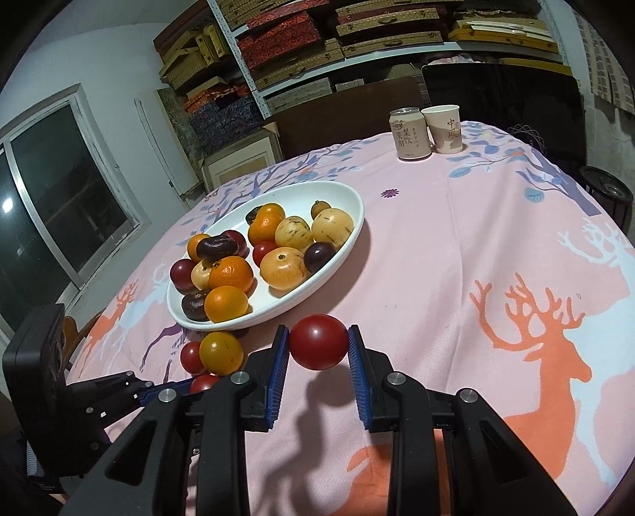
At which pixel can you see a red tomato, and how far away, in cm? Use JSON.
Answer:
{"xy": [318, 346], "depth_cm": 11.3}

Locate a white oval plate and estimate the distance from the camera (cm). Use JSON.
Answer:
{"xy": [339, 194], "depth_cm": 29.6}

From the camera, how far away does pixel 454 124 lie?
31.5 centimetres

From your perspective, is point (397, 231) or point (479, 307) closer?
point (479, 307)

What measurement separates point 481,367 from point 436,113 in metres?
0.39

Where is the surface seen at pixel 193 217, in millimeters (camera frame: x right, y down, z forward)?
(-334, -140, 578)

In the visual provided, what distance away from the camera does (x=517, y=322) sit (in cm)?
12.6

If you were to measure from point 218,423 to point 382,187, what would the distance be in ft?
1.14

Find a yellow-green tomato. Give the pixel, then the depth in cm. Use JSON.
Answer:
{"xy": [221, 352], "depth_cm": 17.1}

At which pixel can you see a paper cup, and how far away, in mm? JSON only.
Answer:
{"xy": [443, 129], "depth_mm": 327}

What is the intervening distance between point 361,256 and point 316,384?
13.2 cm

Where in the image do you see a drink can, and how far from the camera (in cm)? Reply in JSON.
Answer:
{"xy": [410, 134], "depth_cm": 34.5}

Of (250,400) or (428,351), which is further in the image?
(428,351)

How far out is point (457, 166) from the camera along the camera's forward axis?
30.8cm

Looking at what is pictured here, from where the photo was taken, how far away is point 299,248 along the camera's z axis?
0.779ft

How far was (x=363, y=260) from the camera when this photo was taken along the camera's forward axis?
0.23 metres

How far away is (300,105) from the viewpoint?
3.707 ft

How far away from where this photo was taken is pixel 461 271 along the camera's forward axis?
0.17 m

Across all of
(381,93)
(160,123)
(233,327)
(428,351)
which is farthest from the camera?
(160,123)

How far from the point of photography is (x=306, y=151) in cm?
127.5

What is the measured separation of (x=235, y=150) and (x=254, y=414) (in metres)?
1.60

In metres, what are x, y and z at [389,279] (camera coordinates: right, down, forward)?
(0.059, 0.008, 0.202)
